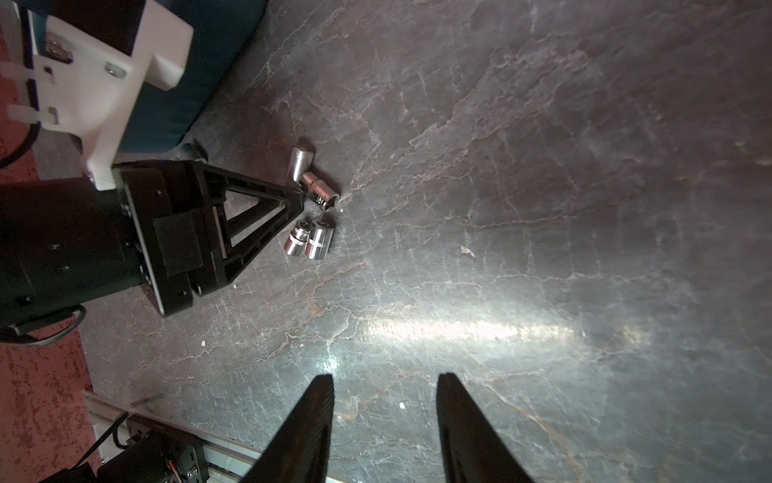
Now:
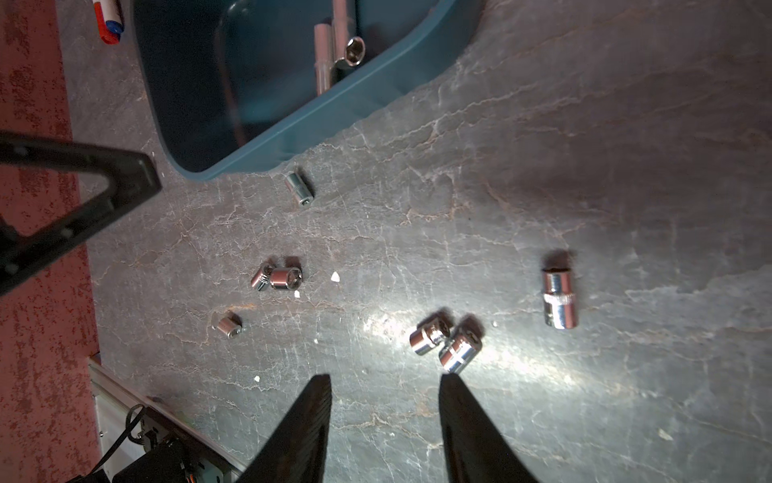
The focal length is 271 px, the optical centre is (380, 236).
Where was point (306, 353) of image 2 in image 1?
[231, 301]
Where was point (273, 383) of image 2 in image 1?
[215, 341]
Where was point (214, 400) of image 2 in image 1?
[178, 381]
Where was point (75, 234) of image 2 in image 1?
moved
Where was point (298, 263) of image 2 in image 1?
hidden
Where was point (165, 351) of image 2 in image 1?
[137, 352]
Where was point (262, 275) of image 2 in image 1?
hidden
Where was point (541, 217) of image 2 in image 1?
[346, 108]
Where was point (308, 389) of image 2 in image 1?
on the gripper
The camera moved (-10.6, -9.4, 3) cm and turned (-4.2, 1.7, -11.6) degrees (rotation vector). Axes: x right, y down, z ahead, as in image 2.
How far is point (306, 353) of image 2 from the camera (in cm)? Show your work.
Same point in image 1: (231, 301)
Lens distortion: small
With the camera's turn undone = (231, 301) rotated by (4.2, -1.7, 11.6) degrees = (214, 249)
Shift in y = 249 - 353 = -104 px
Pixels from centre = 249 - 236 = 13 px
Depth = (focal length × move down - pixels from centre × move ahead) / shift = (271 × (-9.4) - 13 × 3) / (-104) = (-2547.4 - 39) / (-104) = -2586.4 / (-104) = 24.9 cm
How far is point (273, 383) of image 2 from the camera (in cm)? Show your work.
Same point in image 1: (215, 341)
Lens distortion: small, but non-square pixels can throw off triangulation
Depth ≈ 28.3 cm
